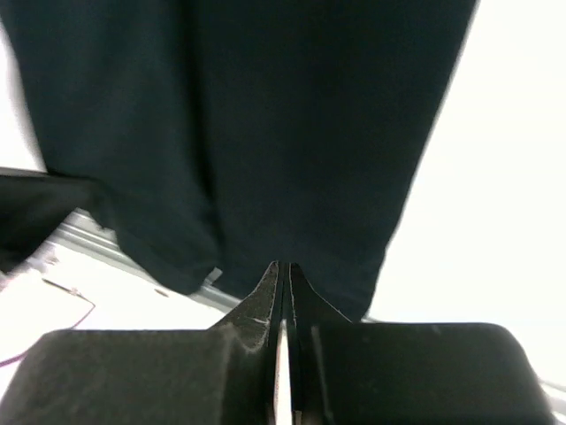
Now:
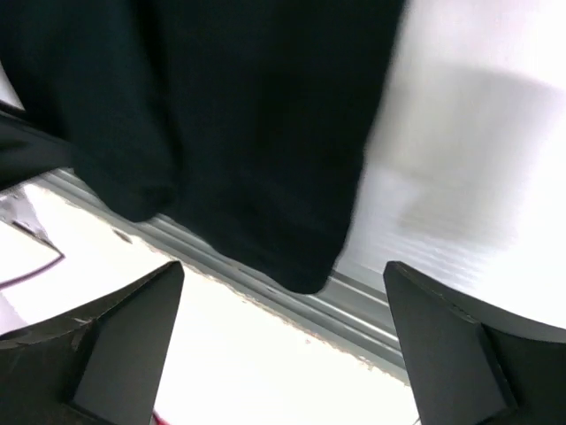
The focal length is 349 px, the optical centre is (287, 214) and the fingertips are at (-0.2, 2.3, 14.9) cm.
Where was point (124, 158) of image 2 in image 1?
[173, 244]
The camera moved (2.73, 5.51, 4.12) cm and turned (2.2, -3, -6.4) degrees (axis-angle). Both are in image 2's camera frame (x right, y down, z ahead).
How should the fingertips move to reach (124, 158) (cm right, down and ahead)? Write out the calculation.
Match in image 1: (173, 244)
Lens distortion: small
Without the rotation = (173, 244) rotated by (-2.2, 3, 6.4) degrees = (189, 245)
Shift in y = 245 - 158 = 87 px
Pixels from centre = 245 - 214 = 31 px
Depth = (focal length * move down - pixels from centre * move ahead) / shift = (349 * 5.51 - 31 * 4.12) / 87 = (1922.99 - 127.72) / 87 = 1795.27 / 87 = 20.6 cm
Right of the camera = (x - centre x) * depth / focal length = (124 - 287) * 20.6 / 349 = -9.6 cm
Down from the camera = (y - centre y) * depth / focal length = (158 - 214) * 20.6 / 349 = -3.3 cm
Offset = (right, down, depth) - fingertips = (-9.6, -3.3, 20.6) - (-0.2, 2.3, 14.9) = (-9.4, -5.6, 5.7) cm
Is that point where the fingertips would close? no
